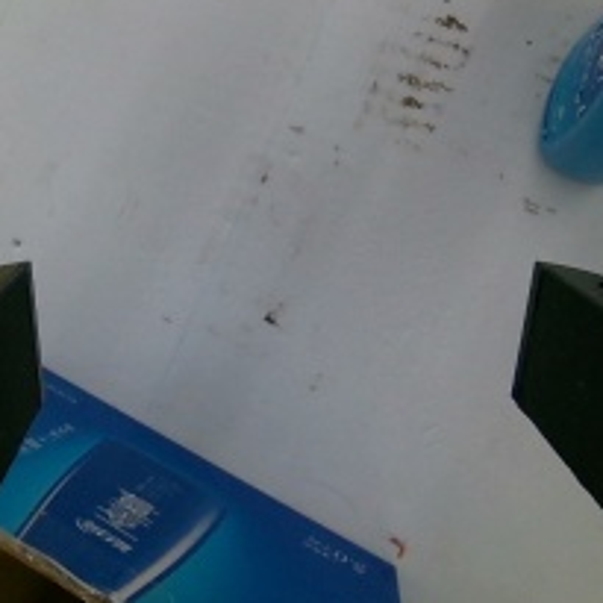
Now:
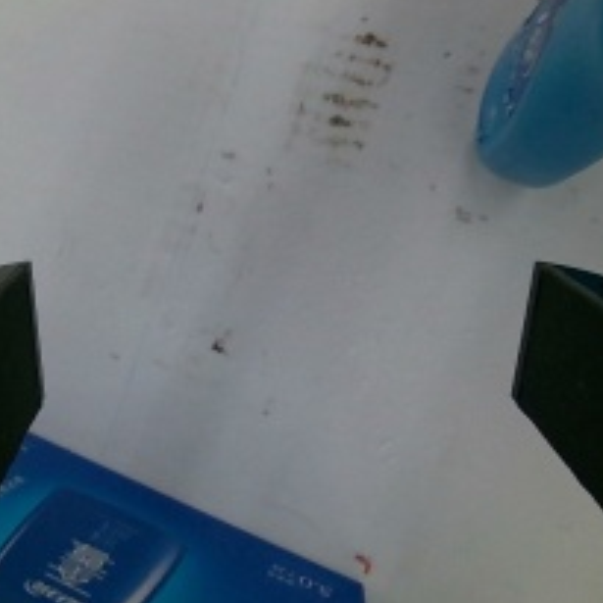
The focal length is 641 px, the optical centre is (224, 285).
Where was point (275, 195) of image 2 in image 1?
[340, 172]
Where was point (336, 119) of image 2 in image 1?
[409, 100]
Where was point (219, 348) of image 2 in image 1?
[271, 320]
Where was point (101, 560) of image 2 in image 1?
[146, 509]
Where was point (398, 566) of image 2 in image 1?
[433, 552]
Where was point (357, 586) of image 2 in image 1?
[390, 568]
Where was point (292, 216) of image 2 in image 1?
[356, 194]
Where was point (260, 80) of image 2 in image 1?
[335, 56]
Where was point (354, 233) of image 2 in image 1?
[417, 216]
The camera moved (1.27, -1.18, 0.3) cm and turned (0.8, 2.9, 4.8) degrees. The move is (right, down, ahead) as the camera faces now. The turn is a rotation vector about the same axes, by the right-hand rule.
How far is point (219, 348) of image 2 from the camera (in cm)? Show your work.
Match in image 1: (271, 320)
Lens distortion: small
Without the rotation = (271, 320) rotated by (-0.8, -2.9, -4.8) degrees = (242, 326)
Shift in x = 242 - 219 = 23 px
Pixels from centre = 242 - 224 = 18 px
Depth = (focal length * move right - pixels from centre * move ahead) / shift = (641 * 1.27 - 18 * 0.3) / 23 = (814.07 - 5.4) / 23 = 808.67 / 23 = 35.2 cm
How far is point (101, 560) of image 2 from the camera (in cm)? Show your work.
Match in image 1: (146, 509)
Lens distortion: small
Without the rotation = (146, 509) rotated by (-0.8, -2.9, -4.8) degrees = (132, 528)
Shift in y = 528 - 560 = -32 px
Pixels from centre = 528 - 285 = 243 px
Depth = (focal length * move down - pixels from centre * move ahead) / shift = (641 * (-1.18) - 243 * 0.3) / (-32) = (-756.38 - 72.9) / (-32) = -829.28 / (-32) = 25.9 cm
